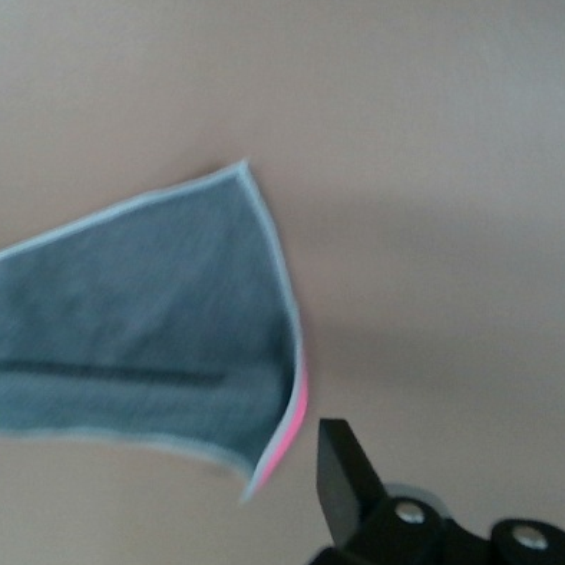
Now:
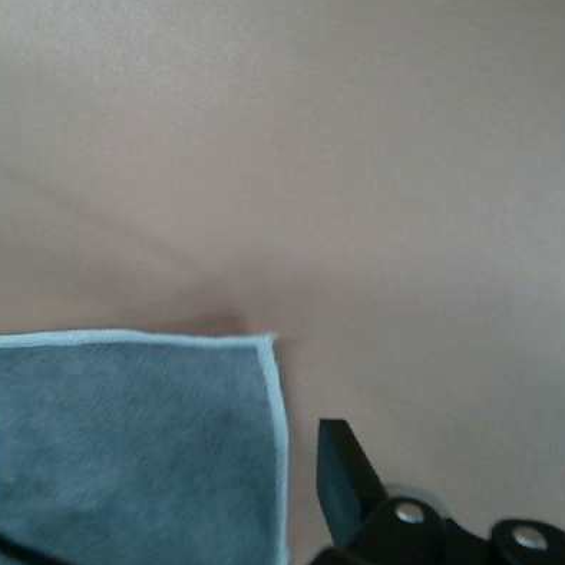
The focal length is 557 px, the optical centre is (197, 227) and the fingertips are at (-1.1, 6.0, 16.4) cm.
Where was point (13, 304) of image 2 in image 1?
[61, 202]
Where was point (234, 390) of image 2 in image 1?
[231, 212]
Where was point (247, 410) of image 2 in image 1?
[243, 223]
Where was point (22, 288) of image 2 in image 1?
[64, 189]
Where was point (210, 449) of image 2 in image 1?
[225, 260]
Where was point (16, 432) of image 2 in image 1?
[90, 292]
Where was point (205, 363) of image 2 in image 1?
[206, 199]
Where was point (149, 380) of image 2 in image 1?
[172, 225]
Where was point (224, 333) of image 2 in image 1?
[213, 170]
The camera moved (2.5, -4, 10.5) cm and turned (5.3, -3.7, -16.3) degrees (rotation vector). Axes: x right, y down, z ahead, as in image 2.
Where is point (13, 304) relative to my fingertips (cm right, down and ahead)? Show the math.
In image 1: (61, 202)
Lens distortion: small
Corrected for the turn = (61, 202) rotated by (-5.3, 3.7, 16.3) degrees = (103, 221)
Parallax in x = 103 − 13 = 90 px
Pixels from centre = 103 − 197 = -94 px
Depth = (focal length × move right − pixels from centre × move ahead) / parallax = (557 × 2.5 − (-94) × 10.5) / 90 = (1392.5 − (-987)) / 90 = 2379.5 / 90 = 26.4 cm
Right of the camera = (x − centre x) × depth / focal length = (13 − 197) × 26.4 / 557 = -8.7 cm
Down from the camera = (y − centre y) × depth / focal length = (304 − 227) × 26.4 / 557 = 3.6 cm
Offset = (right, down, depth) − fingertips = (-8.7, 3.6, 26.4) − (-1.1, 6.0, 16.4) = (-7.6, -2.4, 10.0) cm
Between the fingers? no
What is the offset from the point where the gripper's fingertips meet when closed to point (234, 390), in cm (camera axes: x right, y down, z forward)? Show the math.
In image 1: (231, 212)
Lens distortion: small
Corrected for the turn = (231, 212) rotated by (-5.3, 3.7, 16.3) degrees = (263, 278)
Parallax in y = 278 − 390 = -112 px
Pixels from centre = 278 − 227 = 51 px
Depth = (focal length × move down − pixels from centre × move ahead) / parallax = (557 × (-4) − 51 × 10.5) / (-112) = (-2228 − 535.5) / (-112) = -2763.5 / (-112) = 24.7 cm
Right of the camera = (x − centre x) × depth / focal length = (234 − 197) × 24.7 / 557 = 1.6 cm
Down from the camera = (y − centre y) × depth / focal length = (390 − 227) × 24.7 / 557 = 7.2 cm
Offset = (right, down, depth) − fingertips = (1.6, 7.2, 24.7) − (-1.1, 6.0, 16.4) = (2.7, 1.2, 8.3) cm
Between the fingers? no
